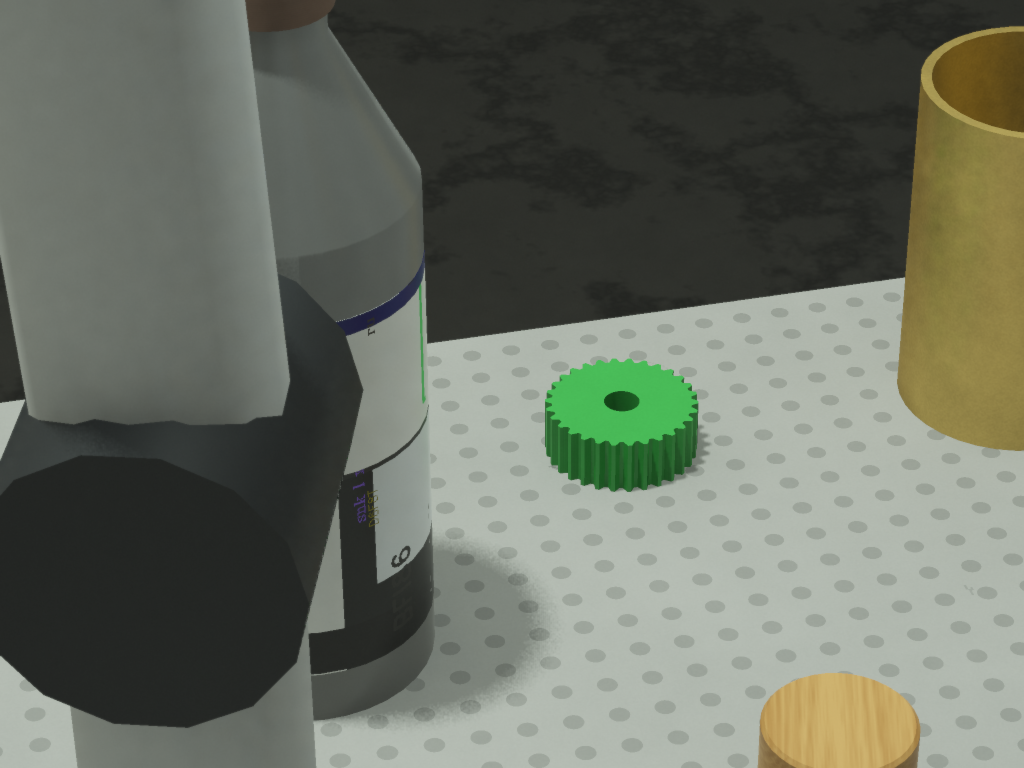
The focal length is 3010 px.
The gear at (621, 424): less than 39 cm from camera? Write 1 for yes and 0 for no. 0
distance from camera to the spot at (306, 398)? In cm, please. 57 cm
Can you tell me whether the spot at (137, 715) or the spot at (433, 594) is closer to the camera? the spot at (137, 715)
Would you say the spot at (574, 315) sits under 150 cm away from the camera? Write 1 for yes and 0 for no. 0
